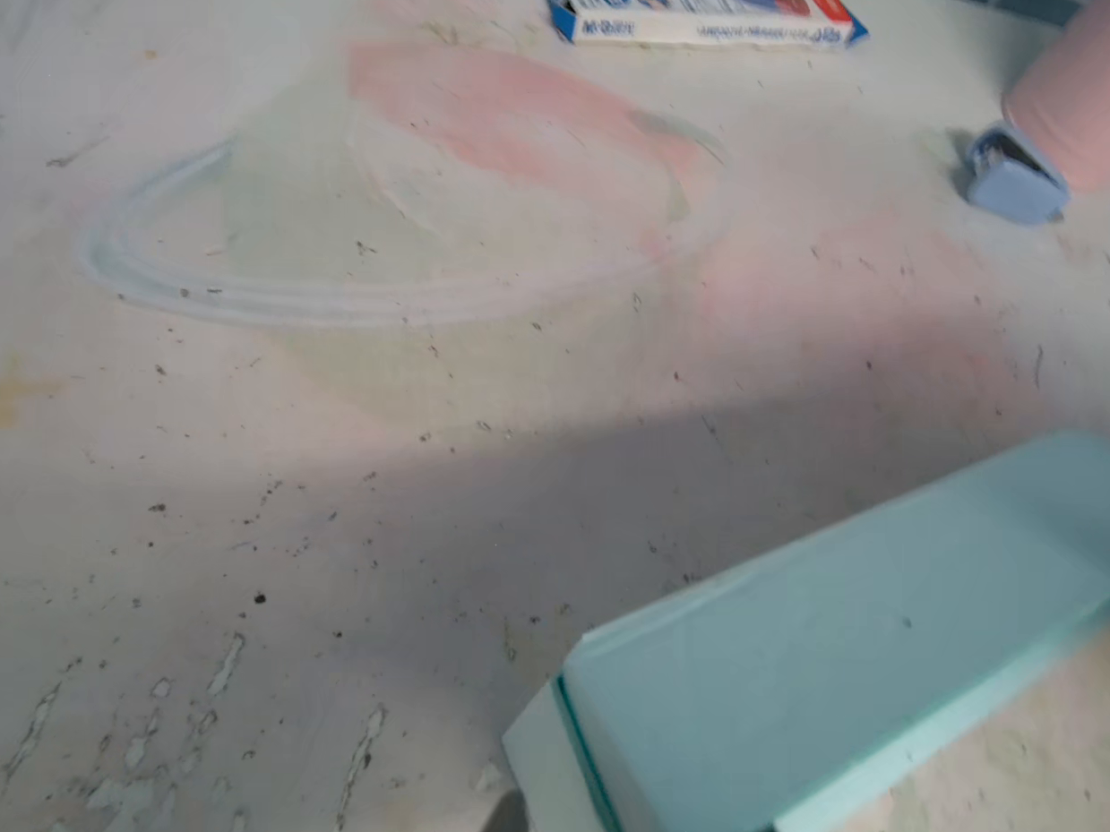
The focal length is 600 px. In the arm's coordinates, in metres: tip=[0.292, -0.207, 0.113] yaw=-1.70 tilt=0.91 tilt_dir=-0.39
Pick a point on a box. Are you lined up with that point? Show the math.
Box: at (854, 630)
Going straight down, the gripper lands at: (615, 821)
Gap right in the picture ≈ 0.038 m
Gap up in the picture ≈ 0.027 m
Picture right, in the arm's axes = (cos(yaw), sin(yaw)) = (cos(-1.70), sin(-1.70)) = (-0.129, -0.992)
Picture up, in the arm's axes = (-sin(yaw), cos(yaw)) = (0.992, -0.129)
Move = gap right * picture right + gap up * picture up = 0.038 * (-0.129, -0.992) + 0.027 * (0.992, -0.129) = (0.022, -0.041) m
Target = tip + move = (0.292, -0.207) + (0.022, -0.041) = (0.314, -0.248) m
Distance to move = sqrt(0.022^2 + (-0.041)^2) = 0.047 m
Lined up (within 0.02 m)? 0.047 >= 0.02, so no
